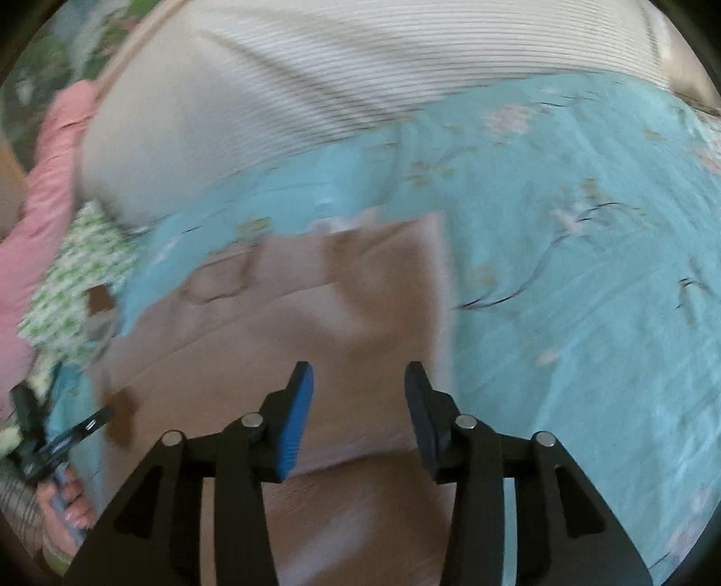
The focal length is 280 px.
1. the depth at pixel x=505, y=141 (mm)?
Roughly 236 mm.
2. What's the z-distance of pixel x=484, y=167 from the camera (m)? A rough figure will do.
Roughly 0.23 m.
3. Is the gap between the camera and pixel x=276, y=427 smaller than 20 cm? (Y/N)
Y.
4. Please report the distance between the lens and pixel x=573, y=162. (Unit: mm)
Roughly 189 mm.
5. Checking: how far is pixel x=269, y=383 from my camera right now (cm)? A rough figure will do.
Roughly 19 cm.
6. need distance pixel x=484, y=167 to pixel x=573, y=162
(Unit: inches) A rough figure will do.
Roughly 4 in.
